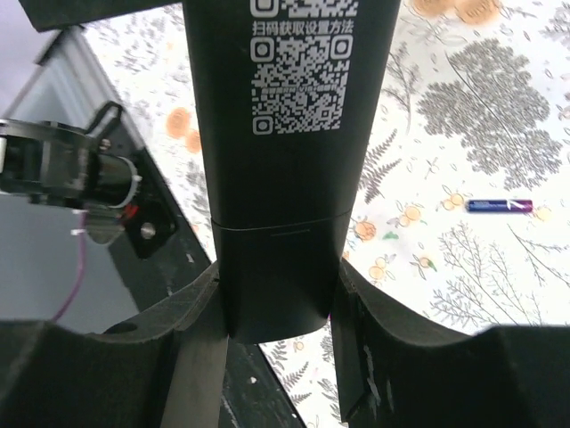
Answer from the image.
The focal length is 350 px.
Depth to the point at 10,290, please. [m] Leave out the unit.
0.550
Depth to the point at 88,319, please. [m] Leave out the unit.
0.464
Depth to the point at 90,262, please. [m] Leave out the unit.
0.474
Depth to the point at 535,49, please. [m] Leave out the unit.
0.275
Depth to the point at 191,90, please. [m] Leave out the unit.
0.426
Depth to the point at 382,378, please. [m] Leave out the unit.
0.069
